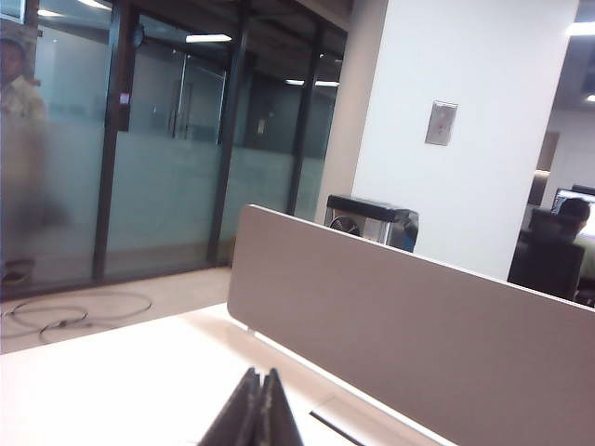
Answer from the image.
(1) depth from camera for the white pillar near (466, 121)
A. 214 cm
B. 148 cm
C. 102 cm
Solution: A.
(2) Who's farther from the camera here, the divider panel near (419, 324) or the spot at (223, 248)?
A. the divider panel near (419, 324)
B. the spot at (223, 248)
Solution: B.
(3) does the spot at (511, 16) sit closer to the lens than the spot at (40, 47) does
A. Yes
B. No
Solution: A.
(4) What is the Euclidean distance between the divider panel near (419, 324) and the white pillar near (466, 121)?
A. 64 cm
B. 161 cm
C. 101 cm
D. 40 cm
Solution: B.
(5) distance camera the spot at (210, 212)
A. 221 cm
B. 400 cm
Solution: B.
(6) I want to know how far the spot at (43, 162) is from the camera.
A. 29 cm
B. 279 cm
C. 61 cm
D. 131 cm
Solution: B.
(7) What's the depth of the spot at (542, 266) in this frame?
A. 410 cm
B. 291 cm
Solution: B.
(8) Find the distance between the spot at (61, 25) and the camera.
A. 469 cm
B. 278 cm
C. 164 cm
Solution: B.
